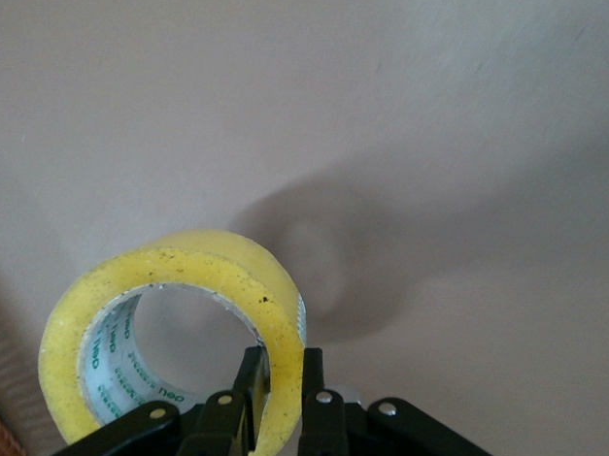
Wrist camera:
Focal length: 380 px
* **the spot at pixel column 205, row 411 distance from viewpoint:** 11.1 centimetres
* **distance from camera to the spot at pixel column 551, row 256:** 22.9 centimetres
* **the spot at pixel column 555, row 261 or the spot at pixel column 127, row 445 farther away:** the spot at pixel column 555, row 261
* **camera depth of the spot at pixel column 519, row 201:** 22.7 centimetres
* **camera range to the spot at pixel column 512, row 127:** 22.1 centimetres
